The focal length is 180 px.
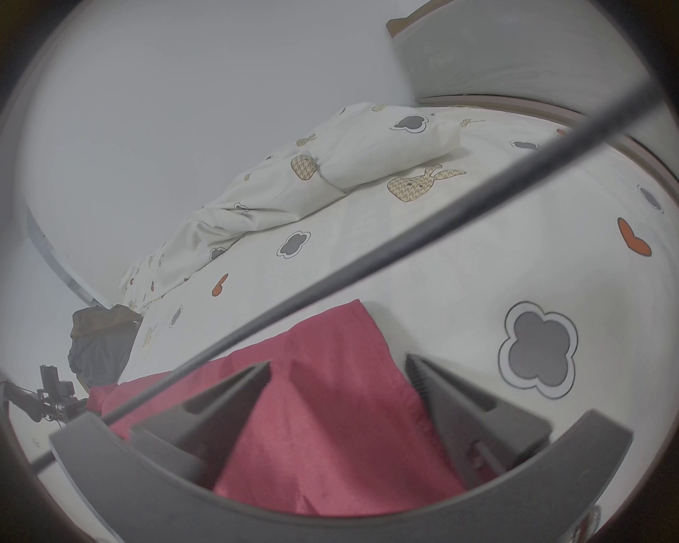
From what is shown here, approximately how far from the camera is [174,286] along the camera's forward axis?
1.311 ft

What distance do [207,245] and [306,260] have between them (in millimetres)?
299

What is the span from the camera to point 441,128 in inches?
6.10

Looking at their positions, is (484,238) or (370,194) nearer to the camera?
(484,238)

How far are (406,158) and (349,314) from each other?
183mm

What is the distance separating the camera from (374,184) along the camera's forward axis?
0.706ft

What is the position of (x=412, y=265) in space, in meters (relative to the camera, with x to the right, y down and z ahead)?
(0.049, -0.004, 0.118)

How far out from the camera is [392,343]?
92 mm

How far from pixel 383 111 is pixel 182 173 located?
896 mm

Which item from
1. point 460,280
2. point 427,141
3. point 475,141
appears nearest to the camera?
point 460,280

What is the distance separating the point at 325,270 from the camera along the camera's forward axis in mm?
156

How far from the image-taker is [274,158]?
1.766 feet

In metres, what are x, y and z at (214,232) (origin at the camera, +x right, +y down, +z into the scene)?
(-0.248, -0.079, 0.317)

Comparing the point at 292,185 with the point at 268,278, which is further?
the point at 292,185

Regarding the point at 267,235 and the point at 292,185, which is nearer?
the point at 292,185

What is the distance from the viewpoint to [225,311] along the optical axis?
7.50 inches

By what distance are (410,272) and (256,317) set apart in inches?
5.42

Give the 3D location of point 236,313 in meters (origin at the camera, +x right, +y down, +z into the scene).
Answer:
(-0.110, 0.044, 0.178)

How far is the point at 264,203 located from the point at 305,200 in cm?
7.0

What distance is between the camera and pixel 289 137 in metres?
0.628

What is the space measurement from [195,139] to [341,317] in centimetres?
94.9

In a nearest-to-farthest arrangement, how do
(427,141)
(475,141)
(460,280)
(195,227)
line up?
(460,280), (427,141), (475,141), (195,227)

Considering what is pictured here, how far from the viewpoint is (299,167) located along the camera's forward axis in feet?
0.686
